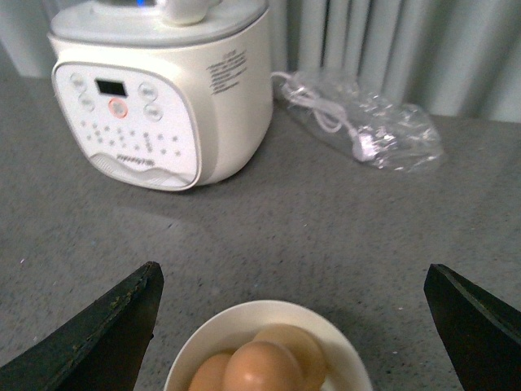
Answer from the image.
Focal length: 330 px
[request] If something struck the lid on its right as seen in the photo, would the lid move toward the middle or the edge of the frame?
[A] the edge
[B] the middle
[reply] A
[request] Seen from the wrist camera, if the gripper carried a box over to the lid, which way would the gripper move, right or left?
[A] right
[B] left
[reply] B
